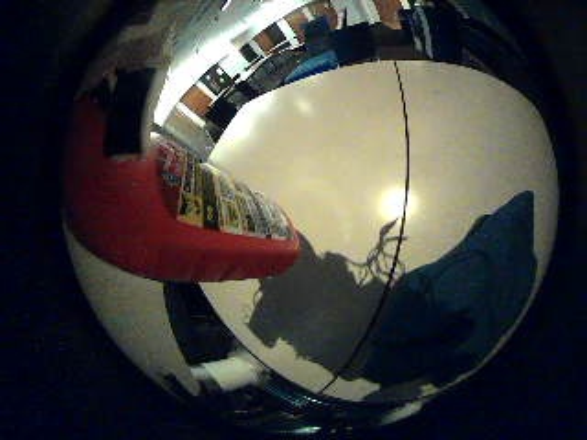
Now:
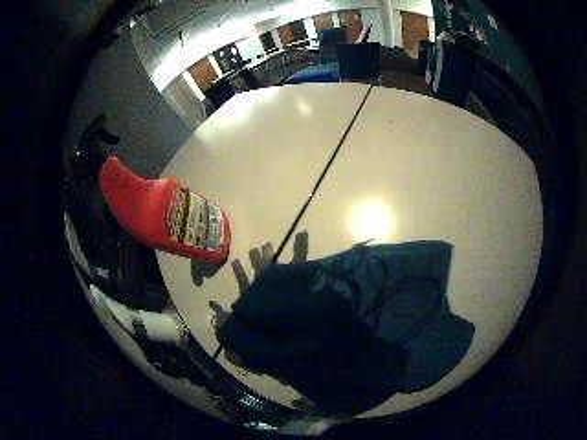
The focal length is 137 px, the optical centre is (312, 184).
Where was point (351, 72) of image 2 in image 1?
[348, 56]
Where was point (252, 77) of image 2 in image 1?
[249, 88]
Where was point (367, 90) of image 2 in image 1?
[394, 66]
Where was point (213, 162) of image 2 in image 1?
[253, 177]
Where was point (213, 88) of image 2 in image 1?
[212, 111]
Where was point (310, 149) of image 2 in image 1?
[379, 133]
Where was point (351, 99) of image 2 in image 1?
[385, 77]
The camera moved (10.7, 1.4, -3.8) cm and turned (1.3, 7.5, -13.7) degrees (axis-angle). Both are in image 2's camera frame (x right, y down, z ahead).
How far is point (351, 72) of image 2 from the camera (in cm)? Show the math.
Same point in image 1: (348, 56)
Lens distortion: too large to triangulate
Depth ~ 107.3 cm
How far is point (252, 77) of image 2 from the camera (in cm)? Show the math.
Same point in image 1: (249, 88)
Lens distortion: too large to triangulate
Depth ~ 142.8 cm
